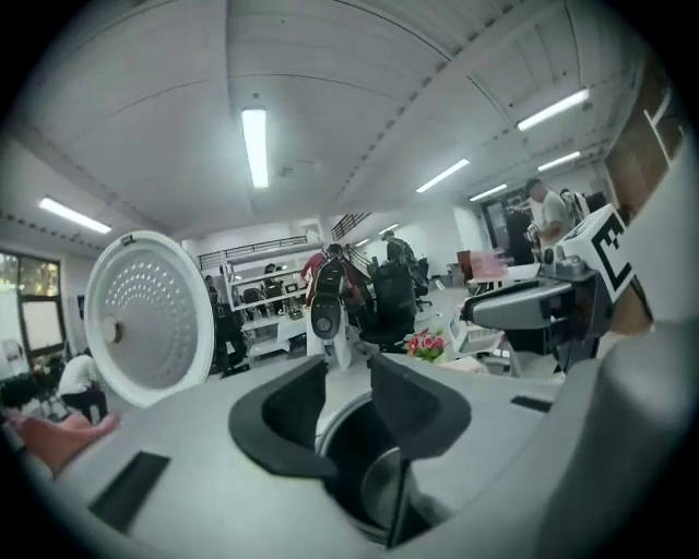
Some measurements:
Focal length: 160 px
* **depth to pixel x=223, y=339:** 1.720 m
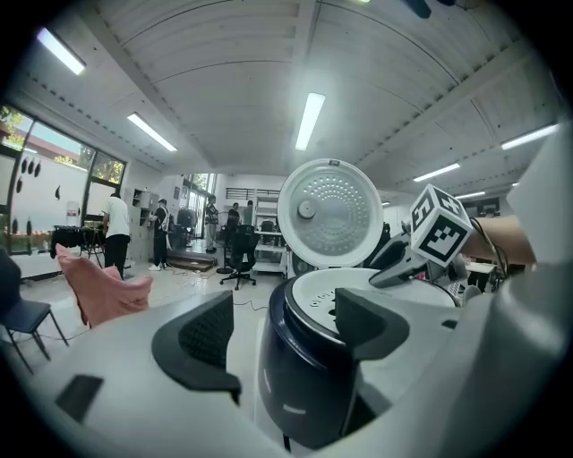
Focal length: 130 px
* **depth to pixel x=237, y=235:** 2.187 m
